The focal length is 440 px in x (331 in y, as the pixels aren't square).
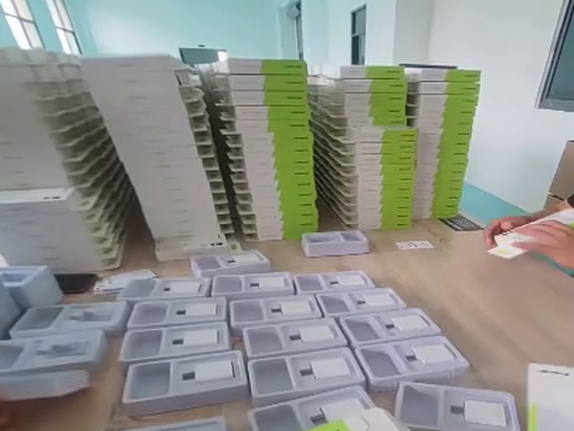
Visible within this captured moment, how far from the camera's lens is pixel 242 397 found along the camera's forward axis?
0.507 meters

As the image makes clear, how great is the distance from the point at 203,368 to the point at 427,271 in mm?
514

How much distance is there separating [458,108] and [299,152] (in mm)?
422

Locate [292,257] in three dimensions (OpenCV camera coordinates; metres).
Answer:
(0.014, 0.124, 0.973)

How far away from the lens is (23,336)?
2.253 ft

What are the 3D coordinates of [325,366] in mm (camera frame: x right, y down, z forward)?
(47, 259, 537)

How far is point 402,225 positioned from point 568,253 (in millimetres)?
465

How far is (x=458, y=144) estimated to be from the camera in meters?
1.133

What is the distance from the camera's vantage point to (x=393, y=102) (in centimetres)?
108.0

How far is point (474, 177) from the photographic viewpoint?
4108 millimetres

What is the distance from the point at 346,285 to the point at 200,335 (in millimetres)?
277

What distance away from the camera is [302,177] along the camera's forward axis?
1.024 meters

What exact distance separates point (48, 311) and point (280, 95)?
655mm

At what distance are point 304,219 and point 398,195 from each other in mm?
248

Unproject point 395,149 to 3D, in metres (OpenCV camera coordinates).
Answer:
(0.253, -0.196, 1.045)

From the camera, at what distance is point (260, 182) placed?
1040 mm

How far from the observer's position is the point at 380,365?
20.91 inches

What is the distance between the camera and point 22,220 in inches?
35.69
